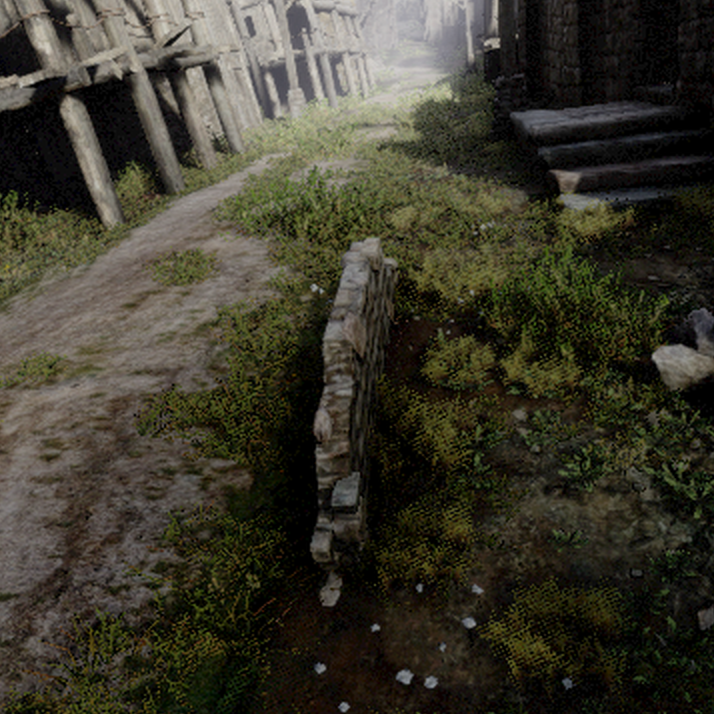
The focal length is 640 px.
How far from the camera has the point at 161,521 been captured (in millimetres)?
3962

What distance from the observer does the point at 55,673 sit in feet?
10.2

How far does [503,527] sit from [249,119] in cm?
2465

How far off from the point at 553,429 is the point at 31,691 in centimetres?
326

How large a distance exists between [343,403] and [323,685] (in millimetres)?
1473

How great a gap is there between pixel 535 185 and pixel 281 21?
19.0m

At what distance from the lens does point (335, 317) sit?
14.1 ft

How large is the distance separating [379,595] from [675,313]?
147 inches

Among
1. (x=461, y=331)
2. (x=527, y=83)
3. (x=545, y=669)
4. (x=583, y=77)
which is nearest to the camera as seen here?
(x=545, y=669)

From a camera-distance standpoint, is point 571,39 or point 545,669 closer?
point 545,669

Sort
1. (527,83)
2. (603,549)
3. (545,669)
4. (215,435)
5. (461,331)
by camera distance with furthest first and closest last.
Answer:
(527,83)
(461,331)
(215,435)
(603,549)
(545,669)

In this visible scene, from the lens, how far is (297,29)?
3473 cm

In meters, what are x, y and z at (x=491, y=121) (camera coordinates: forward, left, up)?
(15.28, -3.28, 5.69)

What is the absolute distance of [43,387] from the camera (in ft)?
19.2

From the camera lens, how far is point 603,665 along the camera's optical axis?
286 centimetres

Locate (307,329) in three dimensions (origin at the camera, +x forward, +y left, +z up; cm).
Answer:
(611, 45, 27)

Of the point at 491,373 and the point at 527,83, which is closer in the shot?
the point at 491,373

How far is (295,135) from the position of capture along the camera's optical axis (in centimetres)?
1683

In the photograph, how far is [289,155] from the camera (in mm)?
15160

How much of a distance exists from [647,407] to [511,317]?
1452 mm

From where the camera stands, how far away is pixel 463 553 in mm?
3585

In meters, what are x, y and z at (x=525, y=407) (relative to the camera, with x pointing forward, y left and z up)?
(4.65, -1.25, -0.37)
